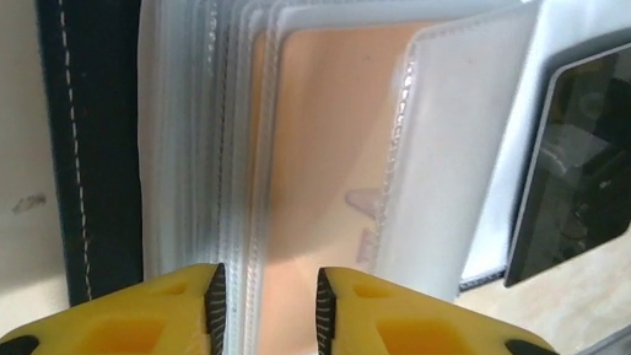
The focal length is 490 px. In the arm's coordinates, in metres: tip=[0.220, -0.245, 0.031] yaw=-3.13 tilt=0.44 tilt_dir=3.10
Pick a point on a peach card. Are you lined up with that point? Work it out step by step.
Peach card: at (332, 183)
Where the gripper would land: (261, 271)
Gap right in the image ≈ 0.015 m
Gap up in the image ≈ 0.018 m
Image right, in the arm's axes = (cos(yaw), sin(yaw)) = (cos(-3.13), sin(-3.13)) = (-1.000, -0.012)
Image up, in the arm's axes = (-sin(yaw), cos(yaw)) = (0.012, -1.000)
Move = gap right * image right + gap up * image up = 0.015 * (-1.000, -0.012) + 0.018 * (0.012, -1.000) = (-0.015, -0.018) m
Goal = tip + move = (0.220, -0.245) + (-0.015, -0.018) = (0.205, -0.263) m
Length of the move = sqrt((-0.015)^2 + (-0.018)^2) = 0.023 m
Lined up (within 0.02 m)? 0.023 >= 0.02, so no
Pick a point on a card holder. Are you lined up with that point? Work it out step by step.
Card holder: at (97, 120)
Where the gripper would land: (261, 271)
Gap right in the image ≈ -0.026 m
Gap up in the image ≈ 0.034 m
Image right, in the arm's axes = (cos(yaw), sin(yaw)) = (cos(-3.13), sin(-3.13)) = (-1.000, -0.012)
Image up, in the arm's axes = (-sin(yaw), cos(yaw)) = (0.012, -1.000)
Move = gap right * image right + gap up * image up = -0.026 * (-1.000, -0.012) + 0.034 * (0.012, -1.000) = (0.026, -0.034) m
Goal = tip + move = (0.220, -0.245) + (0.026, -0.034) = (0.246, -0.279) m
Length of the move = sqrt(0.026^2 + (-0.034)^2) = 0.043 m
Lined up (within 0.02 m)? 0.043 >= 0.02, so no
